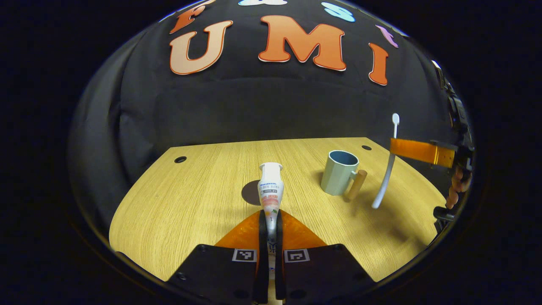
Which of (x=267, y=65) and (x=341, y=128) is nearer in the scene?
(x=267, y=65)

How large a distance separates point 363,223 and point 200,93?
728mm

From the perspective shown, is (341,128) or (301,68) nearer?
(301,68)

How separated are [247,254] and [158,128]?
753 mm

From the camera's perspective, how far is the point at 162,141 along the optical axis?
0.552m

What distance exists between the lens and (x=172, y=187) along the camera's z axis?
1.080 feet

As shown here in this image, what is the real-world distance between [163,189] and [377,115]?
105.9 cm

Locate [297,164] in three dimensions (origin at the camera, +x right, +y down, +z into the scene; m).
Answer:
(0.092, 0.033, 0.459)

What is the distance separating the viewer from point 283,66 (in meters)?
0.419

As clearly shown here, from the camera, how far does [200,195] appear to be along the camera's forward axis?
31.5 cm

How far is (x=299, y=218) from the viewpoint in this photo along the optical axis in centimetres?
25.7

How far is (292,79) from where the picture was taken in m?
0.460

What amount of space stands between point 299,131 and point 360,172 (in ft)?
1.362

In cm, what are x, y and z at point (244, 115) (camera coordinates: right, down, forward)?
(-11.5, -19.5, 54.6)

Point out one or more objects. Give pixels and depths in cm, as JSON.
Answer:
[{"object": "light wooden desktop", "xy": [190, 203], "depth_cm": 28.2}]

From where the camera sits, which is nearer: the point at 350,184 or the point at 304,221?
the point at 304,221

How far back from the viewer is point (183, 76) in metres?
0.383

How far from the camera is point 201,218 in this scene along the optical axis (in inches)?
9.64
